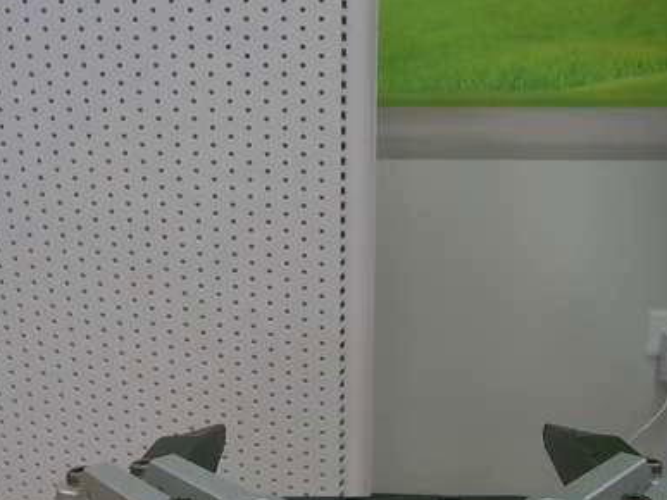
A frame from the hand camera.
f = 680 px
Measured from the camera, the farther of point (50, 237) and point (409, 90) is point (409, 90).
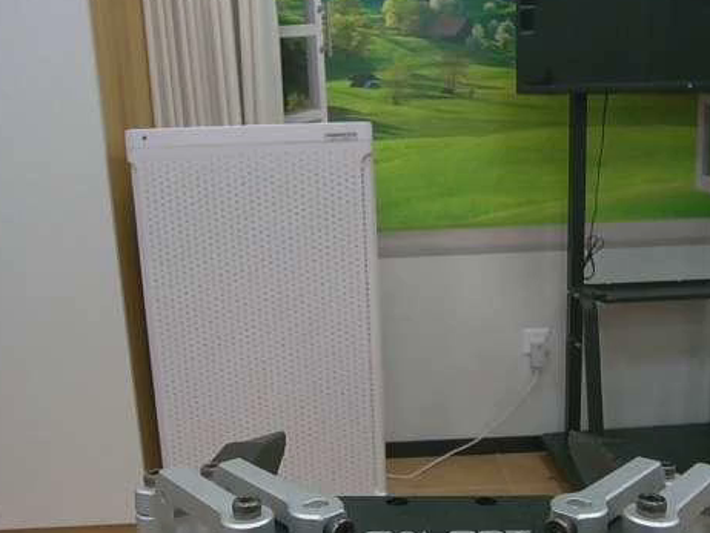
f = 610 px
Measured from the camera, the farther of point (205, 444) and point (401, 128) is point (401, 128).
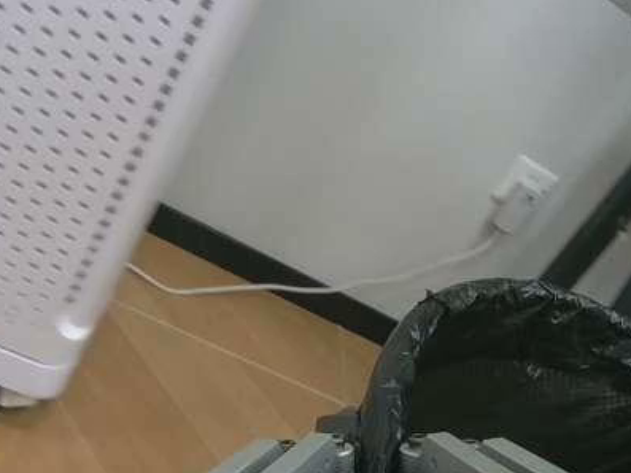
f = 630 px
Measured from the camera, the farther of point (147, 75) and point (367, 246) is point (367, 246).
